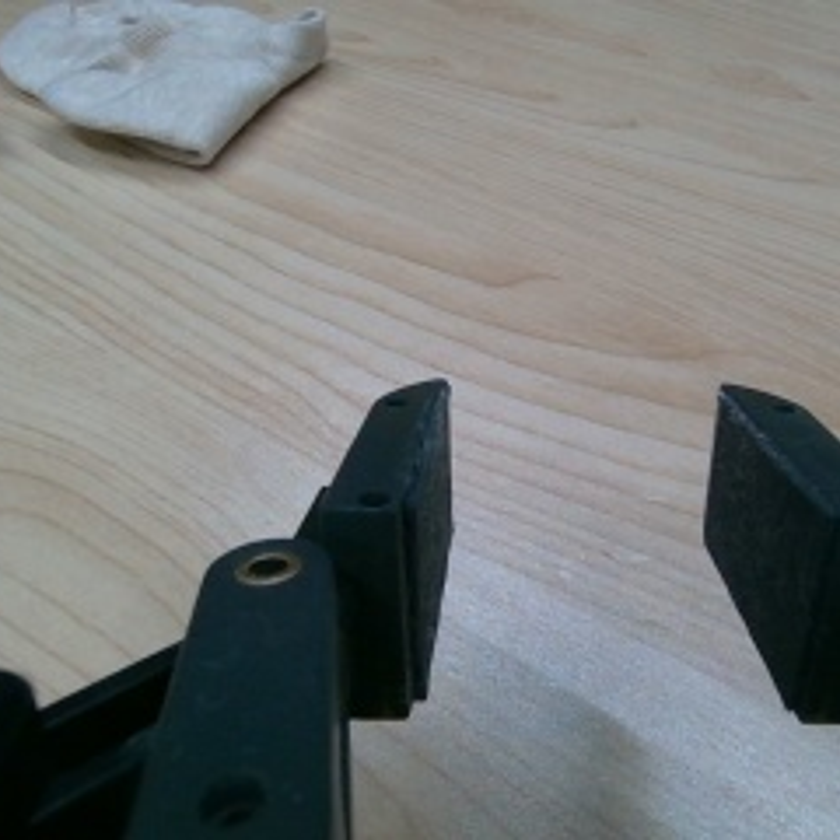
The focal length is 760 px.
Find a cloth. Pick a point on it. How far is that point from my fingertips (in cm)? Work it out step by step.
Where the fingertips would meet: at (580, 464), depth ≈ 11.2 cm
Cloth: at (159, 71), depth ≈ 23.5 cm
Ahead = object depth - fingertip depth = 23.5 - 11.2 = 12.3 cm
Right of the fingertips ≈ -12.1 cm
Down from the fingertips ≈ -11.5 cm
Distance = √(ahead² + right² + down²) = √(12.3² + (-12.1)² + (-11.5)²) = 20.7 cm
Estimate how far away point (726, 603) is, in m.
0.141
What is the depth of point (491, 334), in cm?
18.8
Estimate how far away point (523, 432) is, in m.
0.167
